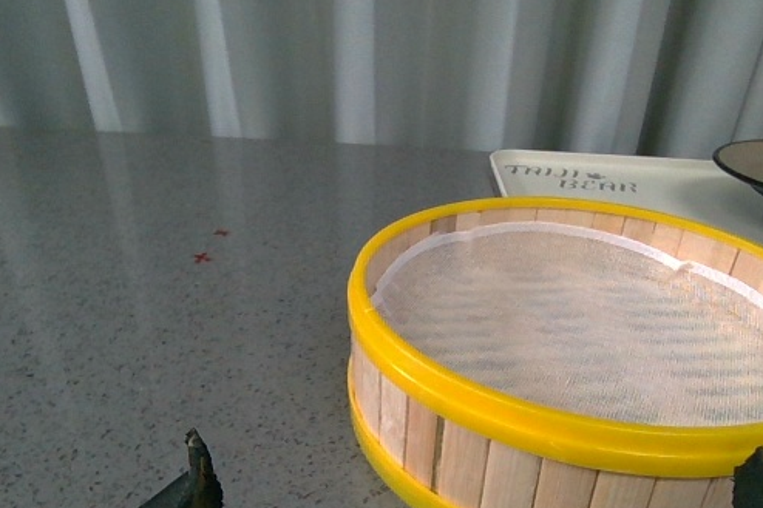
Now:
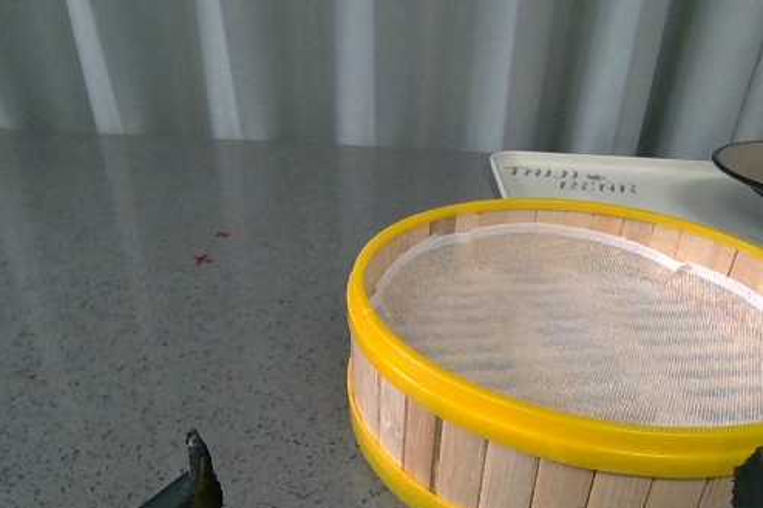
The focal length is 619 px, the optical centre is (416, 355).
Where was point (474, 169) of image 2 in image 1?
[474, 167]
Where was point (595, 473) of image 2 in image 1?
[598, 472]
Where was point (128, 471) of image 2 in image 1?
[128, 471]
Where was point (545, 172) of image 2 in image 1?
[546, 170]
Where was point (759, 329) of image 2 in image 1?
[761, 328]
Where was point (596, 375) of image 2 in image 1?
[598, 375]
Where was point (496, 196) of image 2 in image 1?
[496, 195]
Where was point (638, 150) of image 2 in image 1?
[639, 149]
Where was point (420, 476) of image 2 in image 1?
[422, 475]
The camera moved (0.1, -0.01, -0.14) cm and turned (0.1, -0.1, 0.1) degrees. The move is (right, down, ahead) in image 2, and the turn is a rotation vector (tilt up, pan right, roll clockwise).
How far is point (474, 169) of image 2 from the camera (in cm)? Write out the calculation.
In image 1: (474, 167)
Lens distortion: small
Corrected for the turn = (474, 167) rotated by (-0.1, 0.1, -0.1) degrees = (475, 168)
Disparity in x = 475 - 474 = 1 px, too small to triangulate
Depth by eye ≈ 66.8 cm
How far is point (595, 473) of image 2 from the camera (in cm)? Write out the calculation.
In image 1: (598, 472)
Lens distortion: small
Corrected for the turn = (598, 472) rotated by (-0.1, 0.1, -0.1) degrees = (599, 473)
Disparity in x = 599 - 595 = 4 px, too small to triangulate
Depth by eye ≈ 18.9 cm
